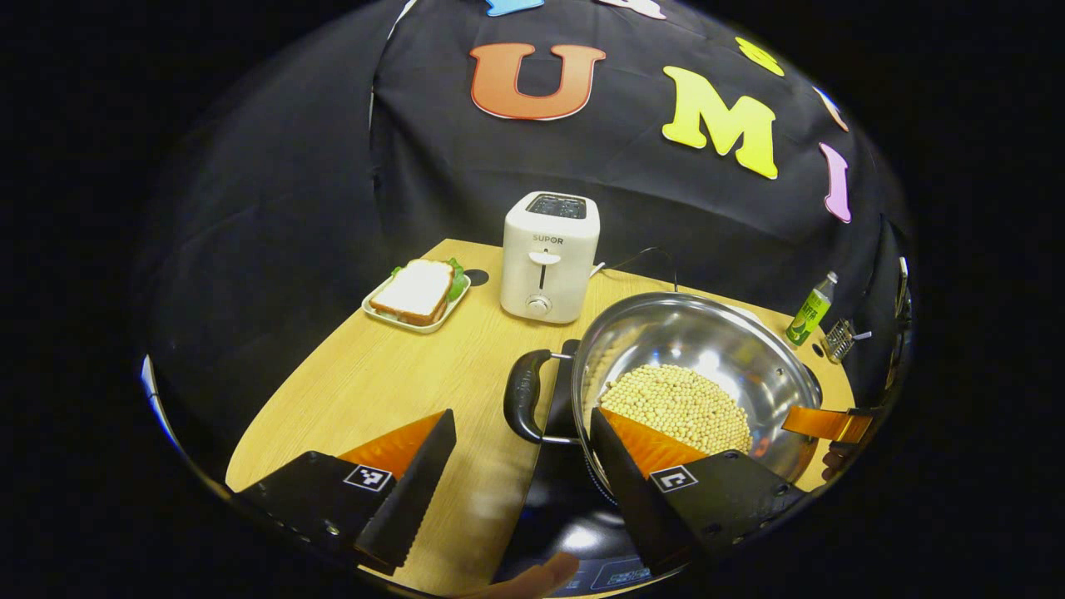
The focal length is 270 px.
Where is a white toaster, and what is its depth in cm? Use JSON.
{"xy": [552, 221], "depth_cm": 31.4}
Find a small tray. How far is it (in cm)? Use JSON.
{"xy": [368, 309], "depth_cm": 34.2}
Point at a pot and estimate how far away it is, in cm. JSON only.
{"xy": [678, 329], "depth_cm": 26.3}
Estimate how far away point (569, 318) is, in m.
0.383
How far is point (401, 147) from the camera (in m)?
0.507
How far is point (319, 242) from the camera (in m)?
0.481
